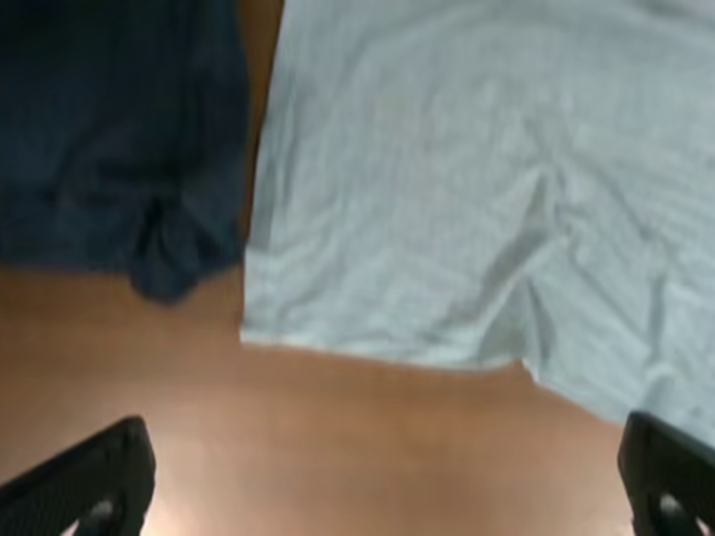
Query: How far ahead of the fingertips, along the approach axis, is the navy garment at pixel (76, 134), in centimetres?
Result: about 24.9 centimetres
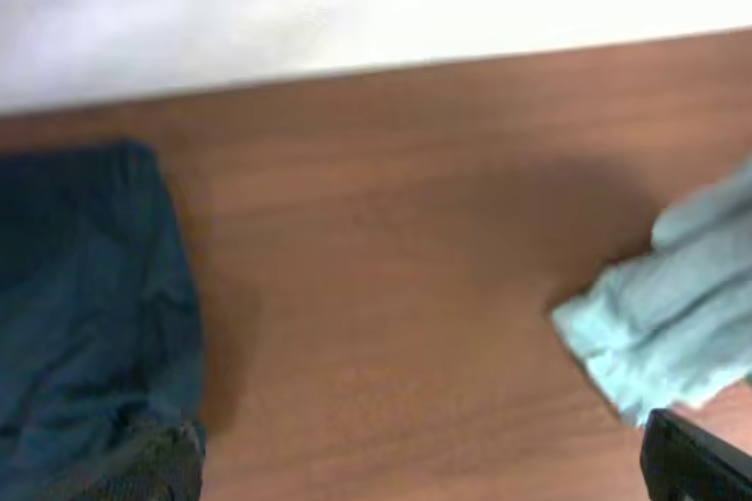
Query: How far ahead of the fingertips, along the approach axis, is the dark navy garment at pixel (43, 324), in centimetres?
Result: about 24.0 centimetres
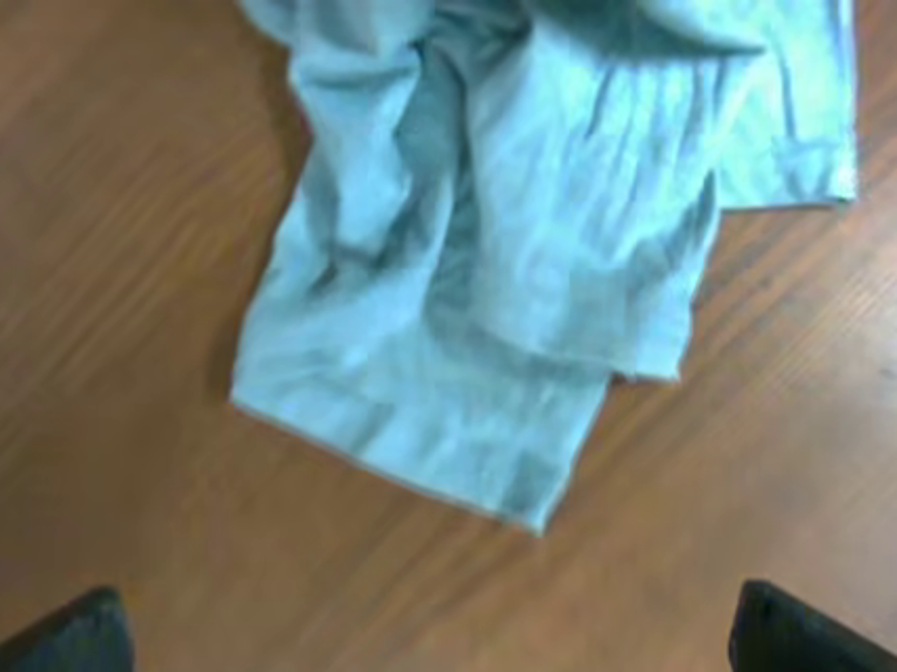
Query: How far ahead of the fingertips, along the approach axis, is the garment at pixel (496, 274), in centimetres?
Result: about 16.1 centimetres
